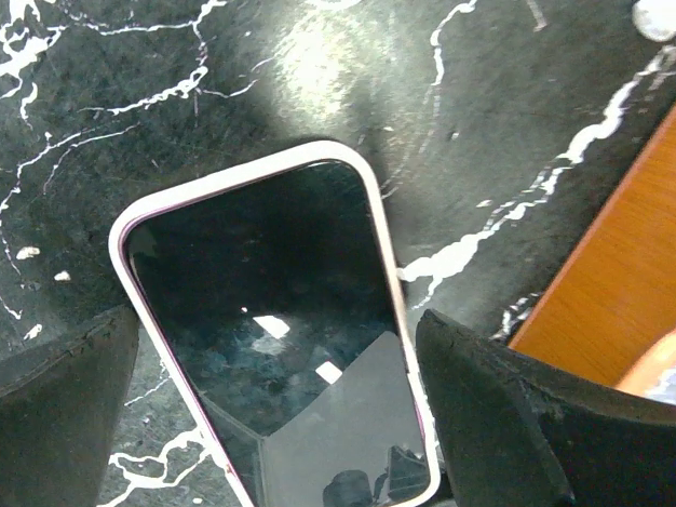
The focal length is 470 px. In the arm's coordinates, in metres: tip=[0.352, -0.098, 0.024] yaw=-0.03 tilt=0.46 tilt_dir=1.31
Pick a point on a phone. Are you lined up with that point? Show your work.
Phone: pixel (251, 251)
Going straight down, the gripper lands at: (274, 319)
Offset right in the picture ≈ -0.007 m
Offset up in the picture ≈ 0.027 m
Picture right, in the arm's axes = (cos(yaw), sin(yaw)) = (cos(-0.03), sin(-0.03)) = (1.000, -0.030)
Picture up, in the arm's axes = (-sin(yaw), cos(yaw)) = (0.030, 1.000)
Move = offset right * picture right + offset up * picture up = -0.007 * (1.000, -0.030) + 0.027 * (0.030, 1.000) = (-0.006, 0.027) m
Goal = tip + move = (0.352, -0.098) + (-0.006, 0.027) = (0.346, -0.071) m
Length of the move = sqrt((-0.006)^2 + 0.027^2) = 0.028 m
Lined up (within 0.02 m)? 0.028 >= 0.02, so no
